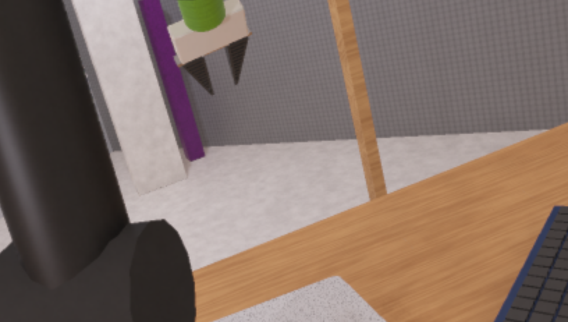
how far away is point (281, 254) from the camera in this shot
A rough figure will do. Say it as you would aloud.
eighty centimetres
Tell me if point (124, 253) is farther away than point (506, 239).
no
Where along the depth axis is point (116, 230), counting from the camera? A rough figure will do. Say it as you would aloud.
thirty-seven centimetres
